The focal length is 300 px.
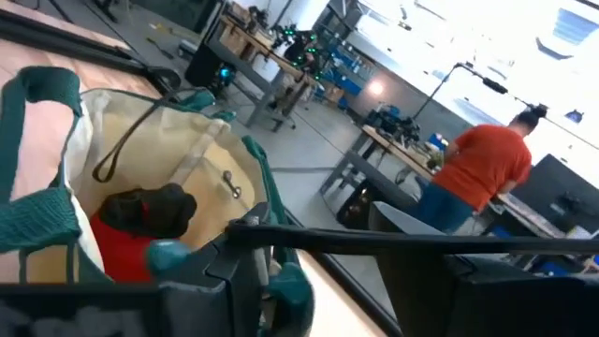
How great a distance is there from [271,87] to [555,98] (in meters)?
3.371

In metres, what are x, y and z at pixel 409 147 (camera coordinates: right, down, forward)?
(1.153, -0.200, 3.133)

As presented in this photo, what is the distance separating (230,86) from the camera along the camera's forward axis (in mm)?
3981

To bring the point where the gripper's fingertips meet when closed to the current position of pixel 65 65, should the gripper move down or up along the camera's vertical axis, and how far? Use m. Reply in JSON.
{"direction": "up", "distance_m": 0.185}

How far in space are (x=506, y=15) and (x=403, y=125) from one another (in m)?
2.059

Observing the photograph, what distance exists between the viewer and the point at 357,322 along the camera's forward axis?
410 mm

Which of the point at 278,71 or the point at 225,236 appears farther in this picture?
the point at 278,71

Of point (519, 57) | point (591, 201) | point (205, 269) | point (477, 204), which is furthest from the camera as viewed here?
point (519, 57)

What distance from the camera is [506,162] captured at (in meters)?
2.207

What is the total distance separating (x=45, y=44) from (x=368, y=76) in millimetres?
4815

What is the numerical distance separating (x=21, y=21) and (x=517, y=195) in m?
4.232

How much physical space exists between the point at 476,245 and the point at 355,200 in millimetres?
2891

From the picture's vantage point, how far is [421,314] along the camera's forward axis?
0.072 metres

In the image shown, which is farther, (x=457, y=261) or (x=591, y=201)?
(x=591, y=201)

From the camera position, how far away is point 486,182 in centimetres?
227.5

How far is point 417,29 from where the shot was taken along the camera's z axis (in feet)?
14.700

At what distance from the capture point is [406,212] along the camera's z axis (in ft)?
8.702

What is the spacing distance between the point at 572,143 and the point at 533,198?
2.790 feet

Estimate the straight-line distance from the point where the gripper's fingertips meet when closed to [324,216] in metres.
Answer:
2.791

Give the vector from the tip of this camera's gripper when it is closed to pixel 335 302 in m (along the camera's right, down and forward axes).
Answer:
(0.041, 0.167, 0.304)

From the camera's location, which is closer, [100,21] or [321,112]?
[100,21]

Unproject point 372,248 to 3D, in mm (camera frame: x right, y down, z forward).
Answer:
(18, 20, 73)

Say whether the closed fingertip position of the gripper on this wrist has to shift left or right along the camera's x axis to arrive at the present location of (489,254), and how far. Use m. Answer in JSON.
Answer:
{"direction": "right", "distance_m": 0.034}

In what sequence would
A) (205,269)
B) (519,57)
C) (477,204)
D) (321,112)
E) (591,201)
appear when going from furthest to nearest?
(321,112)
(519,57)
(591,201)
(477,204)
(205,269)

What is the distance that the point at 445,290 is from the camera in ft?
0.204

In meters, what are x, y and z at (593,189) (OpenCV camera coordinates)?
(3.107, 0.240, 3.160)

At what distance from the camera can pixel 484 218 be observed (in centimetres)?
331.5
